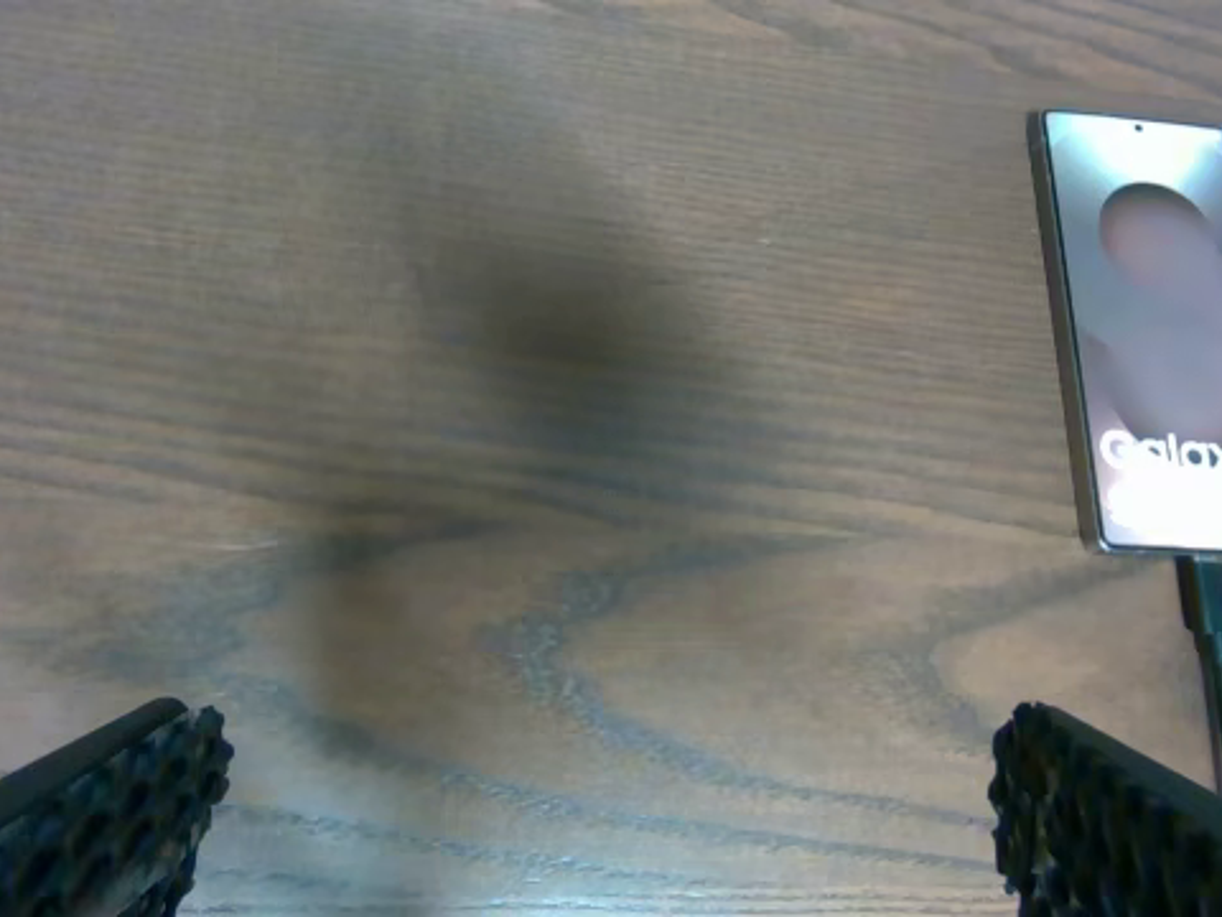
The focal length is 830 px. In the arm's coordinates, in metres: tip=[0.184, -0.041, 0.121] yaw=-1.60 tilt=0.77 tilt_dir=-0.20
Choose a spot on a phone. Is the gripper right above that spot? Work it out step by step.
Phone: at (1190, 469)
Spot straight below the gripper: (523, 727)
Gap right in the picture ≈ 0.213 m
Gap up in the picture ≈ 0.082 m
Picture right, in the arm's axes = (cos(yaw), sin(yaw)) = (cos(-1.60), sin(-1.60)) = (-0.029, -1.000)
Picture up, in the arm's axes = (-sin(yaw), cos(yaw)) = (1.000, -0.029)
Move = gap right × picture right + gap up × picture up = 0.213 × (-0.029, -1.000) + 0.082 × (1.000, -0.029) = (0.076, -0.215) m
Goal = tip + move = (0.184, -0.041) + (0.076, -0.215) = (0.260, -0.256) m
Distance to move = √(0.076² + (-0.215)²) = 0.228 m
Lined up (within 0.02 m)? 0.228 ≥ 0.02, so no
